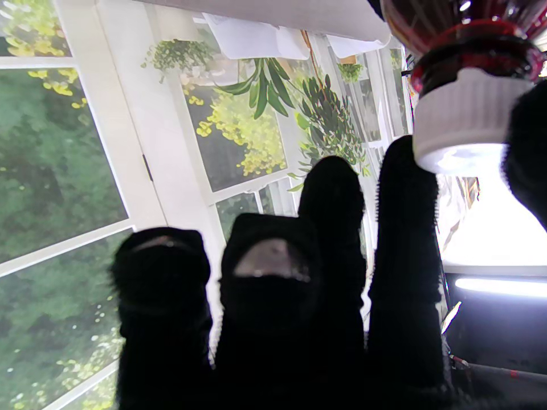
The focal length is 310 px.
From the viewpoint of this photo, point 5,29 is 35.1 centimeters away.
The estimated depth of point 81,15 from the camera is 39.8 centimeters.
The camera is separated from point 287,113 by 67.8 centimeters.
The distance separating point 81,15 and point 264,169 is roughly 35.9 centimeters.
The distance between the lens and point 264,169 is 63.0 centimeters.
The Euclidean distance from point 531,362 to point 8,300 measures 350.7 centimeters.
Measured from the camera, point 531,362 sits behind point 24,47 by 211.1 centimeters.
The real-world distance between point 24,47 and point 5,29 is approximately 2.1 centimeters.
